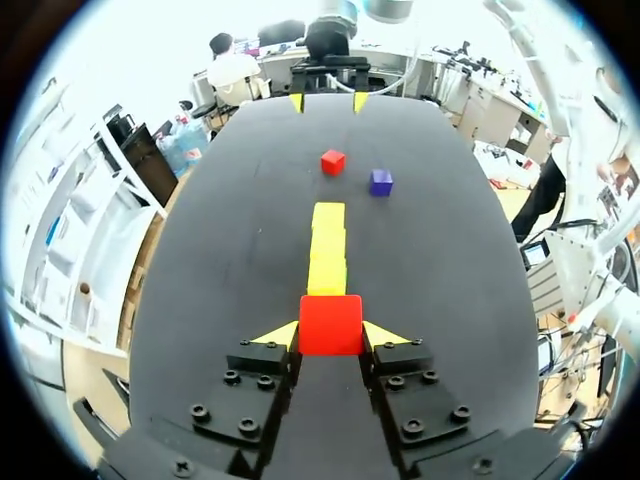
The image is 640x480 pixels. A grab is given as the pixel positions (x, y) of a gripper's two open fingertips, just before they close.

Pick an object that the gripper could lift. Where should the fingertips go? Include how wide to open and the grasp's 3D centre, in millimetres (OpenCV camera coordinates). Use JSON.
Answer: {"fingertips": [[318, 157], [355, 169]], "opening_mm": 78, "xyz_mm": [12, -151, 370]}

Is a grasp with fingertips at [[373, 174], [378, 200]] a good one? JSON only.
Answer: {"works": true}

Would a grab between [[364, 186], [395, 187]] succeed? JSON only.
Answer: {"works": true}

